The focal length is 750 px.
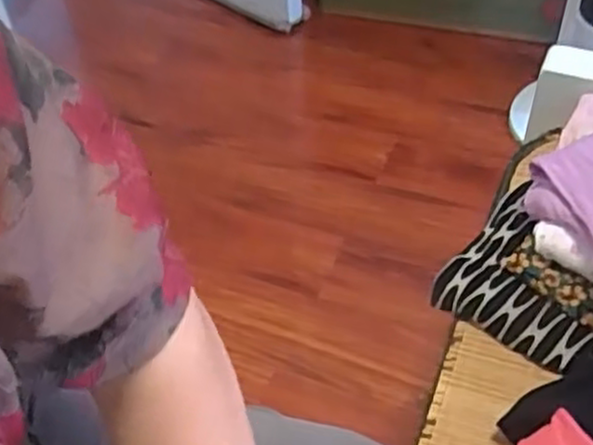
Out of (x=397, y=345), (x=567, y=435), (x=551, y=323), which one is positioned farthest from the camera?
(x=397, y=345)

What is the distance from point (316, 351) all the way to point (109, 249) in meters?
0.86

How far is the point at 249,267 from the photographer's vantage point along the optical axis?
50.81 inches

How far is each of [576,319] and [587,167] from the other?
12.9 cm

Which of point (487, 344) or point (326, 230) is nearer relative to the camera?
point (487, 344)

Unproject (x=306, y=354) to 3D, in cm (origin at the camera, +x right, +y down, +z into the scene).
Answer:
(1.5, 20.4, 114.0)

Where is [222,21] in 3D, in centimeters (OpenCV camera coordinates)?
(-18.0, -48.3, 182.8)

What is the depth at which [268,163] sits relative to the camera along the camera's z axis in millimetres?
1466

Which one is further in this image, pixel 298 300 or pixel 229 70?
pixel 229 70

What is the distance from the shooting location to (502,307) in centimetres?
66.6

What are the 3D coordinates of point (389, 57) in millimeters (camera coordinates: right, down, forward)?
(199, -354, 1639)

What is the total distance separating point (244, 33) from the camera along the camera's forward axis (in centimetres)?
179.6

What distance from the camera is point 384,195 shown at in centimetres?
134.4

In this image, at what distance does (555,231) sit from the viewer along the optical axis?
0.65 metres

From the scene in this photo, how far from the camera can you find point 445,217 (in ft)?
4.29

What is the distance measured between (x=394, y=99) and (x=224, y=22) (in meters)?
0.51

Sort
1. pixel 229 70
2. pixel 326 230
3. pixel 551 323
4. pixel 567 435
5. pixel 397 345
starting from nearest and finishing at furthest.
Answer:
1. pixel 567 435
2. pixel 551 323
3. pixel 397 345
4. pixel 326 230
5. pixel 229 70

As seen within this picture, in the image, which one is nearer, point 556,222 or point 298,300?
point 556,222

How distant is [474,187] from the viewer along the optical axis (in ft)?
4.52

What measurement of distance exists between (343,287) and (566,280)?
60.9 cm

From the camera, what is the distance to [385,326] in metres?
1.17

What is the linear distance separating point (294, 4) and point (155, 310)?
149.8cm

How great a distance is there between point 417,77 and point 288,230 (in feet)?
1.62
